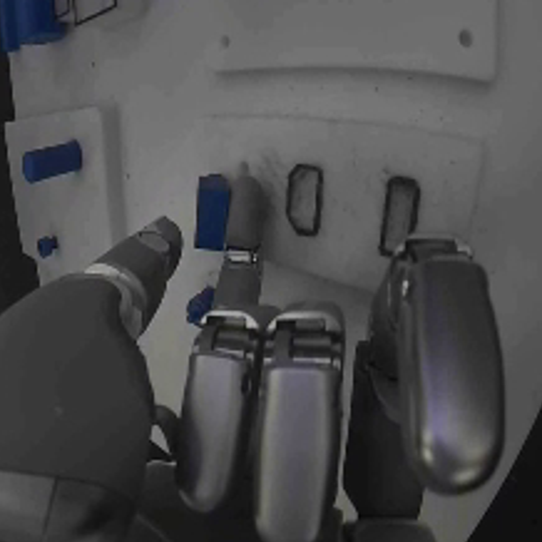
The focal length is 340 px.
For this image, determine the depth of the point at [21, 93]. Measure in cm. 20.6 cm
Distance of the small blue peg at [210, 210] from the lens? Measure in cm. 13.3 cm
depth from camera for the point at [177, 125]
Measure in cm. 15.9 cm
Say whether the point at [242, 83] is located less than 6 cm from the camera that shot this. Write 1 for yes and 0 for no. 0
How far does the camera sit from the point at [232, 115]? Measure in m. 0.140 m
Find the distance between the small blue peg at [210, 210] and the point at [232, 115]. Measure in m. 0.036 m
